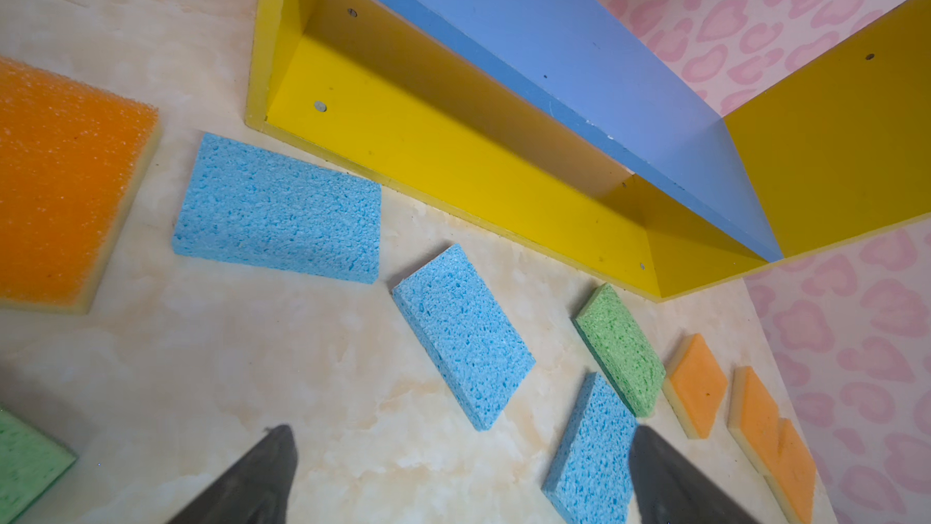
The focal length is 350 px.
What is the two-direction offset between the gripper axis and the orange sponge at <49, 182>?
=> 200 mm left, then 37 mm up
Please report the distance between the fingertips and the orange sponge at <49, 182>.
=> 229 mm
